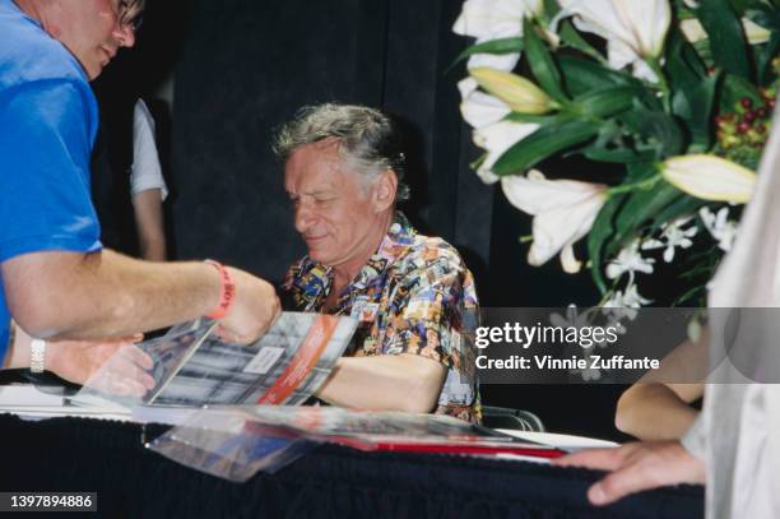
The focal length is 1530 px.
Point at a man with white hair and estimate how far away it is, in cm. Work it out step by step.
Position in the image: (376, 268)
Edge pixels: (312, 107), (432, 411)
Size in pixels = sqrt((432 - 312)^2 + (411 - 107)^2) = 327 px
True size: about 56.0 cm
Depth = focal length * true size / size in pixels = 1530 * 56.0 / 327 = 262.0 cm
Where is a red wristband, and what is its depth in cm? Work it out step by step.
Position in the image: (223, 292)
Edge pixels: (221, 318), (223, 265)
Size in pixels = sqrt((223 - 221)^2 + (318 - 265)^2) = 53 px
True size: about 6.2 cm
Depth = focal length * true size / size in pixels = 1530 * 6.2 / 53 = 179.0 cm
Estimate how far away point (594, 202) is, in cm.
154.5
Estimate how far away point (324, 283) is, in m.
2.784
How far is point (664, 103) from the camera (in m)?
1.552
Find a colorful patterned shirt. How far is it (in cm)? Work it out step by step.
Position in the image: (405, 307)
Edge pixels: (303, 256), (474, 366)
Size in pixels = sqrt((474 - 303)^2 + (366 - 256)^2) = 203 px
True size: about 33.4 cm
Depth = focal length * true size / size in pixels = 1530 * 33.4 / 203 = 251.7 cm
